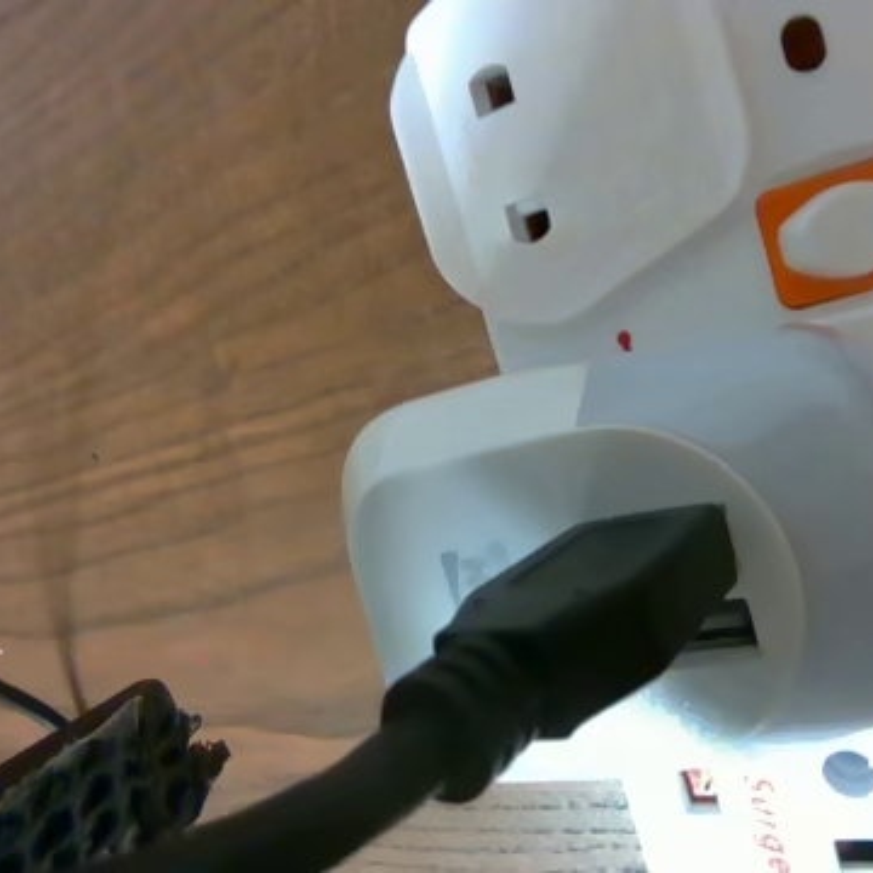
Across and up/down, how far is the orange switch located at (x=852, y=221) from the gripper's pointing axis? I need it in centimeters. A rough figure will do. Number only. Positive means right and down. 4, -5
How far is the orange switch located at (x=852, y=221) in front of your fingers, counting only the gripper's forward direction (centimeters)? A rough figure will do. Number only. 3
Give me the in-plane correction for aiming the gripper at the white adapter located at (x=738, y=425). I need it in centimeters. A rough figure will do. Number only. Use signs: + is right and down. 2, -4
